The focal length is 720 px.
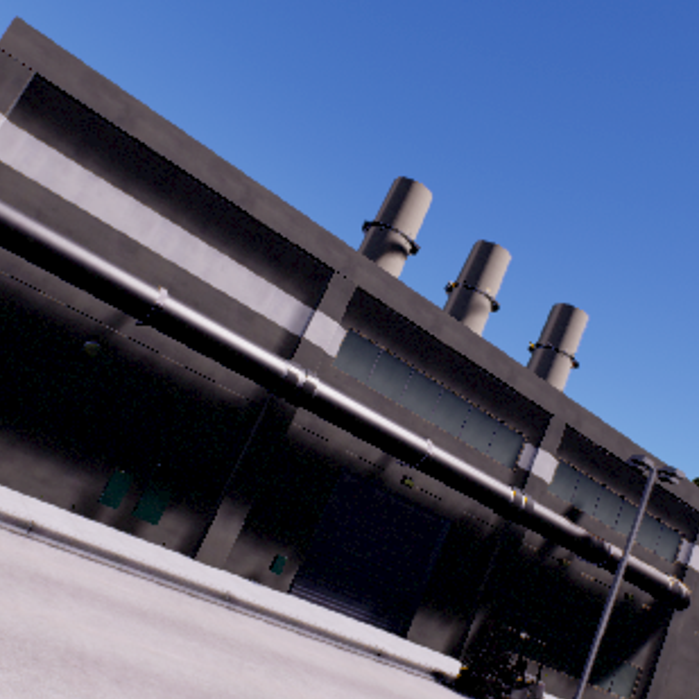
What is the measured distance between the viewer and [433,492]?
26.0m

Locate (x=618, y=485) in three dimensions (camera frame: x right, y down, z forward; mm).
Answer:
(11708, 5891, 30630)

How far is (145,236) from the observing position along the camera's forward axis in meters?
21.2

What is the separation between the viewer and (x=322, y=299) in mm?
23607

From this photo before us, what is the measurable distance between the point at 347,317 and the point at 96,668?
16.0 meters

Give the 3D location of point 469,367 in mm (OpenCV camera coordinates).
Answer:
(4545, 697, 26758)

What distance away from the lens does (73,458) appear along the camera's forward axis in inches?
799

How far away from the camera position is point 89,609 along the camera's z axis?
12.2 meters

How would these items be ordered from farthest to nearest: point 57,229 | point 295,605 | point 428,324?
point 428,324, point 295,605, point 57,229

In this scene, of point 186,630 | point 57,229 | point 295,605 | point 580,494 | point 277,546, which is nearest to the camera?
point 186,630

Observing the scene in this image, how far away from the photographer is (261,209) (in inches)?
888

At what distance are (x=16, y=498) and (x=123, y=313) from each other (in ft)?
18.5

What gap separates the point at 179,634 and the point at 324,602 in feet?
38.5

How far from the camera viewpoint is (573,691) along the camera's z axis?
29.4 meters

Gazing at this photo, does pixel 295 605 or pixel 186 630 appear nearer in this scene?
pixel 186 630

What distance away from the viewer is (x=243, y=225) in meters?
22.6

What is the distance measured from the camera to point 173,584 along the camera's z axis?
57.1 ft

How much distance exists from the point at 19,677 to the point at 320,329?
16.2 m

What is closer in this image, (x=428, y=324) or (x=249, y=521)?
(x=249, y=521)

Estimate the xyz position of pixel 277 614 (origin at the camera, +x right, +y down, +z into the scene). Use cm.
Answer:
(-181, 687, 1888)

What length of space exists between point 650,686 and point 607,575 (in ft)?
19.1

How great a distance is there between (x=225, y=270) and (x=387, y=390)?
704 cm

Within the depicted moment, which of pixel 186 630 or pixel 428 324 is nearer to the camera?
pixel 186 630
